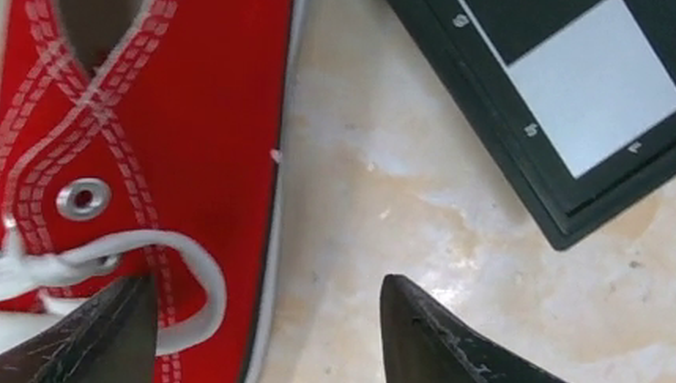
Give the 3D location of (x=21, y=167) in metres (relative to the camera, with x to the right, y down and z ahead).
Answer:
(-0.062, -0.005, 0.128)

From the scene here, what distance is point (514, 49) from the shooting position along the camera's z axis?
0.616 ft

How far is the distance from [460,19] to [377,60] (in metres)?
0.030

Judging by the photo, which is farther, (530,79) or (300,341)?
(300,341)

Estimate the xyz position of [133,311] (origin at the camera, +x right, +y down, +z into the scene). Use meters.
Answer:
(-0.038, 0.022, 0.123)

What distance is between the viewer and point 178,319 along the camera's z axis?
16.1 cm

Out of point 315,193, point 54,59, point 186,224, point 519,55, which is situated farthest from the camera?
point 315,193

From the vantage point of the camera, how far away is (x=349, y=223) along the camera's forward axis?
21.1cm

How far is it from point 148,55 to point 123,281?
45 mm

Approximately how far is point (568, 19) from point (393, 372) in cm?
11.0

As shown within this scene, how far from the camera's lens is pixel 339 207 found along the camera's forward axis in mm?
210

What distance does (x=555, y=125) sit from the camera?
191 millimetres

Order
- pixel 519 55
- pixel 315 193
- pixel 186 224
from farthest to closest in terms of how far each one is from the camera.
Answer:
pixel 315 193 > pixel 519 55 > pixel 186 224

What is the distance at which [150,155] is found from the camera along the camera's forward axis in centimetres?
14.0

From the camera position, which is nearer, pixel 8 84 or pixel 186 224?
pixel 8 84

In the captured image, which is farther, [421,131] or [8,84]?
[421,131]

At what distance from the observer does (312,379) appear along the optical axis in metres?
0.216

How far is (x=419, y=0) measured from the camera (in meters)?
0.184

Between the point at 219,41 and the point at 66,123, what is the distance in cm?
3.6

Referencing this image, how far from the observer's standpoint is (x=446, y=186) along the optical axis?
0.212 meters

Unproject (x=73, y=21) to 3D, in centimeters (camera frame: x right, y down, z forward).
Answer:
(-5.1, -3.3, 12.8)

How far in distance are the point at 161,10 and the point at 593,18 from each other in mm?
118

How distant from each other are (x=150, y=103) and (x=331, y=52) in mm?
80
